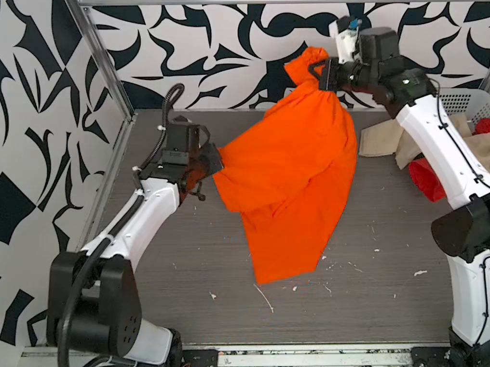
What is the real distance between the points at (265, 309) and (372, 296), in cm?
25.2
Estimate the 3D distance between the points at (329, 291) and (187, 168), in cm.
46.1
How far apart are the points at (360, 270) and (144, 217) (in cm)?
56.8
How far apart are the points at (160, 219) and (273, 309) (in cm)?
40.5
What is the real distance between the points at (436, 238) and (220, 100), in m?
0.86
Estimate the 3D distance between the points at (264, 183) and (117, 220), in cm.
45.5
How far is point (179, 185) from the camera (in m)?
0.62
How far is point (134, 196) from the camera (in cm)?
56.5
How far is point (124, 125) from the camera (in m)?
1.28
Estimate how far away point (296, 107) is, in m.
0.81
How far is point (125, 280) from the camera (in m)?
0.44
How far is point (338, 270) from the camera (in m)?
0.90
